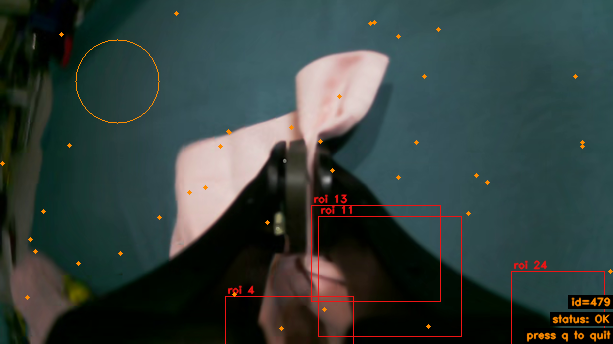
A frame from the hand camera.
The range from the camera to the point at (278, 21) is 6.2 inches.
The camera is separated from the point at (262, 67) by 6.3 inches.
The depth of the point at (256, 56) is 6.4 inches.
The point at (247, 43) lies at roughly 6.7 inches from the camera.
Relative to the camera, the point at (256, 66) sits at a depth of 6.4 inches.
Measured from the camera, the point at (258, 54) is 6.4 inches away.
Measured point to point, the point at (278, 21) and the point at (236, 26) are 1.5 inches apart.
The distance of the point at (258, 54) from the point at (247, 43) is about 0.6 inches.
